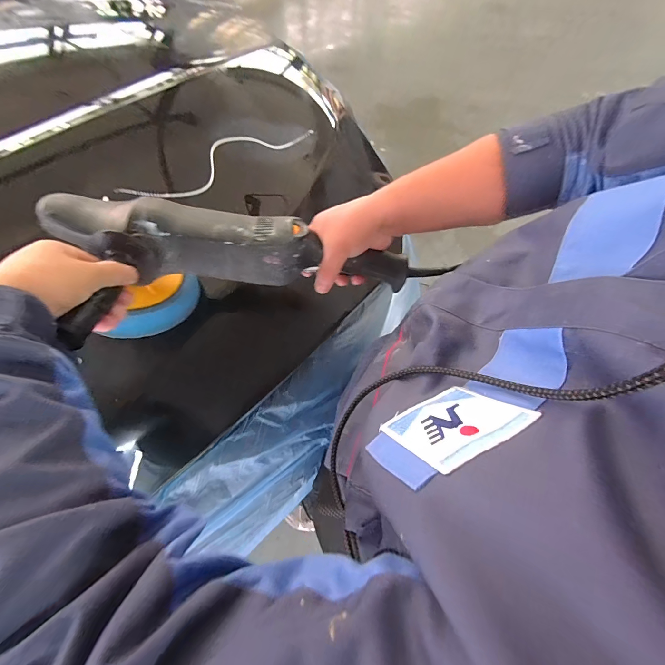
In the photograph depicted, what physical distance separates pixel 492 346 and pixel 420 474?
4.91 inches

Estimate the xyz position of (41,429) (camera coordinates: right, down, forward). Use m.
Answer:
(-0.163, 0.054, 0.181)

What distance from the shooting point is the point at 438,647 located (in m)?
0.111

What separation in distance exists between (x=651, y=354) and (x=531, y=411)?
5.4 cm

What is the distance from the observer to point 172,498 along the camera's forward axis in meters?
0.431

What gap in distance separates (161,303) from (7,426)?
258 mm

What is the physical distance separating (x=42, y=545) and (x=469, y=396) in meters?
0.232

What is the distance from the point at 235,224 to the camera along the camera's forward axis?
1.225 ft

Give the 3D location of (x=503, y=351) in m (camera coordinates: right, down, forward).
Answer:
(0.116, 0.013, 0.220)

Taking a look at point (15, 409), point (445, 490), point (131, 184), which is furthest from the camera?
point (131, 184)

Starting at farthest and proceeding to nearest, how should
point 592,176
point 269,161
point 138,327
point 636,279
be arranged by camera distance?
point 269,161
point 138,327
point 592,176
point 636,279

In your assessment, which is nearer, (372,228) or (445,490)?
(445,490)

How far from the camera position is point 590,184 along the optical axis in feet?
0.972

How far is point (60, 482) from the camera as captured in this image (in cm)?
17.3

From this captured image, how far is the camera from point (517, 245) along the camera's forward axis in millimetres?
274

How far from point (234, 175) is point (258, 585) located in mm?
724

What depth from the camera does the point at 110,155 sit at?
101.9cm

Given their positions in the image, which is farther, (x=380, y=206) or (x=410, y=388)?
(x=380, y=206)

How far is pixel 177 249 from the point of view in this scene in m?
0.360

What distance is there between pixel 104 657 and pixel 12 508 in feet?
0.291

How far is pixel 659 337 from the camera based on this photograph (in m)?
0.140

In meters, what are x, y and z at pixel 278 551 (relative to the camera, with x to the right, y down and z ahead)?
(-0.179, 0.732, 1.084)

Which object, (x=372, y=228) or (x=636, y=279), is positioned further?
(x=372, y=228)
